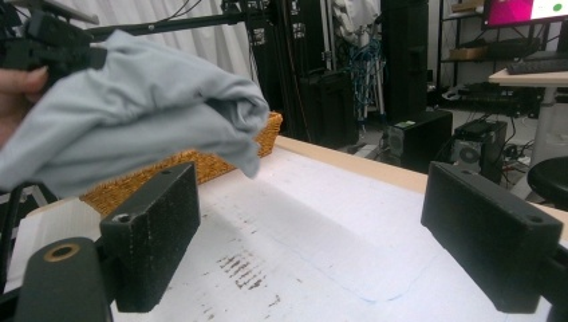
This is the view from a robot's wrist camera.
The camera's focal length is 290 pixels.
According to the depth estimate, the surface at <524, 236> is 6.3 cm from the camera.
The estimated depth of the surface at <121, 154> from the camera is 24.1 cm.
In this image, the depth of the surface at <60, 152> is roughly 22.7 cm.
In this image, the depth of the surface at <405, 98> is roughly 234.6 cm.
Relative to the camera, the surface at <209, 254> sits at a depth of 37.4 cm.
